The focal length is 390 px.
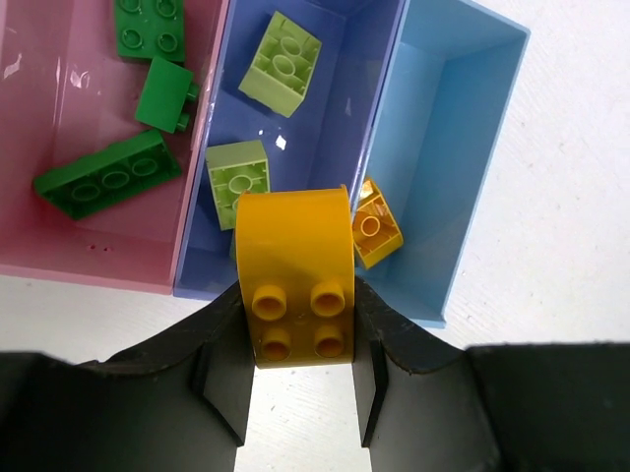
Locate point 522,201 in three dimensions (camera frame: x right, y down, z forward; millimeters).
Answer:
(167, -33, 312)

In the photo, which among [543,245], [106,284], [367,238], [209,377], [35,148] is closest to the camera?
[209,377]

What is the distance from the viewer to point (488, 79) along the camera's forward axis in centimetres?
21.6

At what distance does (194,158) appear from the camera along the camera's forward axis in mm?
162

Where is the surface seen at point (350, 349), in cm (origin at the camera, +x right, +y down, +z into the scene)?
(1.0, 3.4, 12.0)

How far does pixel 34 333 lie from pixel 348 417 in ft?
0.740

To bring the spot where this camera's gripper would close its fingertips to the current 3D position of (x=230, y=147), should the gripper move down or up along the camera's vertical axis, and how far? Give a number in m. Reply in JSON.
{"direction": "up", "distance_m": 0.068}

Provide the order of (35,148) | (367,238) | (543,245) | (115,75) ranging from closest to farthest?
(35,148)
(115,75)
(367,238)
(543,245)

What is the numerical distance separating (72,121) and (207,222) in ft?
0.288

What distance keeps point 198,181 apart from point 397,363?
12.7 centimetres

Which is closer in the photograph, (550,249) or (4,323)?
(4,323)

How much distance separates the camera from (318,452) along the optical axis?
0.305 m

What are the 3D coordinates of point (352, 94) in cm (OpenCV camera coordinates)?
(1.9, -7.8, 20.4)

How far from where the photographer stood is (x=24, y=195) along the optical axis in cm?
17.3

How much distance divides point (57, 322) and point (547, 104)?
0.375m

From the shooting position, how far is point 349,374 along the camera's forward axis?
0.978 ft

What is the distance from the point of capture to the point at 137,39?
7.34 inches

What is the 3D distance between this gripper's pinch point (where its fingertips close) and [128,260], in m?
0.093

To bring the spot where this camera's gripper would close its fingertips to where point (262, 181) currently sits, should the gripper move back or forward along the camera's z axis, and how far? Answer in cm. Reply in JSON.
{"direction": "forward", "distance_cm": 6.6}

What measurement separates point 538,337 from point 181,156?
34.2 cm

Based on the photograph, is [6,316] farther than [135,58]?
Yes

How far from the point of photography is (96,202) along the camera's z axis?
0.207 meters

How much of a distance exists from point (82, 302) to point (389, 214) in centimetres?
19.4

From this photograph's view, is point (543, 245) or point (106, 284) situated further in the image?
point (543, 245)

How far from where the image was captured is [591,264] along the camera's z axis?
1.162 feet

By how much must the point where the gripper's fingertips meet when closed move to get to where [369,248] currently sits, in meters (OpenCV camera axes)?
(0.040, -0.012, 0.102)

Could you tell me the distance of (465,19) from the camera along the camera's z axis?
0.196m
